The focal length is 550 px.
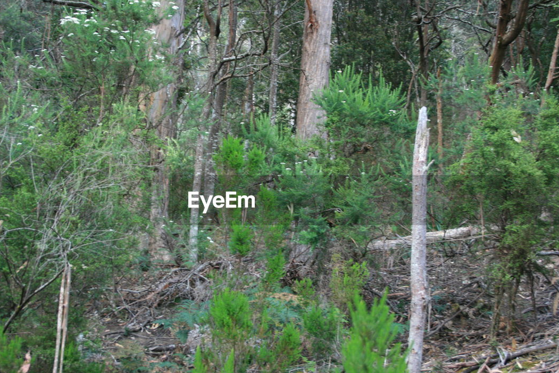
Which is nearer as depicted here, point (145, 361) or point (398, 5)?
point (145, 361)

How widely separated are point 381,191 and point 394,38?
10.0 metres

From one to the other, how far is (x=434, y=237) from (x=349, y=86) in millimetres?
2600

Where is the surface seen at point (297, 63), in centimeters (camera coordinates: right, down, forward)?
(58, -393, 1776)

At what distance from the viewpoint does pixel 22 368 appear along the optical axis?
3777mm

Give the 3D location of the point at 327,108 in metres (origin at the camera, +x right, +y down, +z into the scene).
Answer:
(0.72, -1.17, 8.37)

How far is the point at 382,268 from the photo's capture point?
8.57 metres

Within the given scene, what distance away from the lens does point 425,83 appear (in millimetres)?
12366

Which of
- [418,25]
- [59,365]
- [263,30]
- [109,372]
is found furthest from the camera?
[418,25]

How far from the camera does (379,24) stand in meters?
17.5

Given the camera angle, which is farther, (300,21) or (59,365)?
(300,21)

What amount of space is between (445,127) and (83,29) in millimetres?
7142

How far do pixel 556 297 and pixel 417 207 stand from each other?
12.1 ft

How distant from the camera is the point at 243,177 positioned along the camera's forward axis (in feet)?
21.9

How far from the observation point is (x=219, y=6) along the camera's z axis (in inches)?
393

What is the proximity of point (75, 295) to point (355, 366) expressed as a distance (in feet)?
11.0

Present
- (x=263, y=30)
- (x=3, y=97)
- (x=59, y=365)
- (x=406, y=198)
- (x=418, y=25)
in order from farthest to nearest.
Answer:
(x=418, y=25)
(x=263, y=30)
(x=406, y=198)
(x=3, y=97)
(x=59, y=365)

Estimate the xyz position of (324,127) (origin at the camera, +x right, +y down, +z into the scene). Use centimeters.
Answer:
(70, -91, 863)

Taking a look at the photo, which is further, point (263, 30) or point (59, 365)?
point (263, 30)

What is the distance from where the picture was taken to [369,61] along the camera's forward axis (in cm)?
1732

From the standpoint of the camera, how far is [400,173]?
26.1ft

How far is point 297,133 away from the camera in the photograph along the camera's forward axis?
410 inches

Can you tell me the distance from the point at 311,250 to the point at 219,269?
5.18 feet
